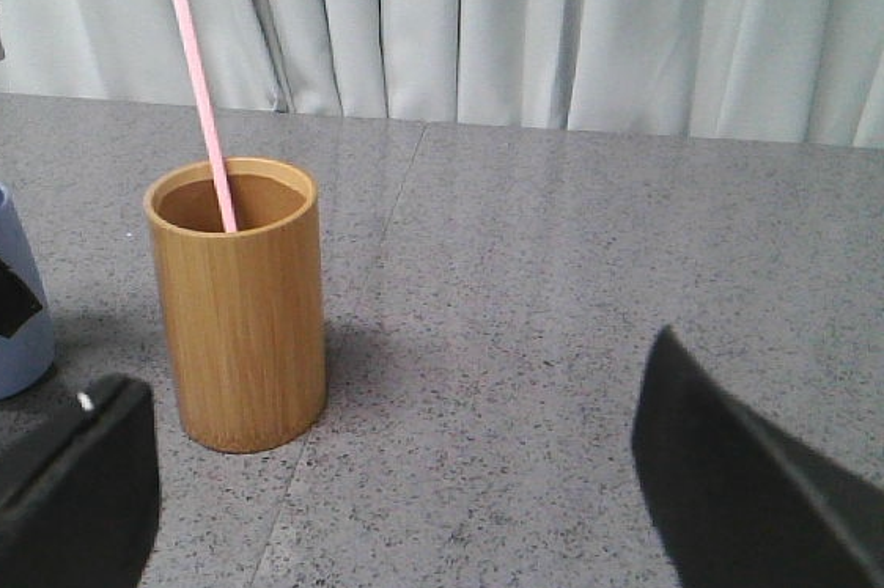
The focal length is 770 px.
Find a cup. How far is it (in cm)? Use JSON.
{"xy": [239, 293], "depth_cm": 34.9}
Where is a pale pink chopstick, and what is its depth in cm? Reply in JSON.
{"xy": [221, 195], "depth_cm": 38.5}
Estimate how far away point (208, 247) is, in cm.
33.7
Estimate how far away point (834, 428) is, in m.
0.409
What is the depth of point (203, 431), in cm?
39.8
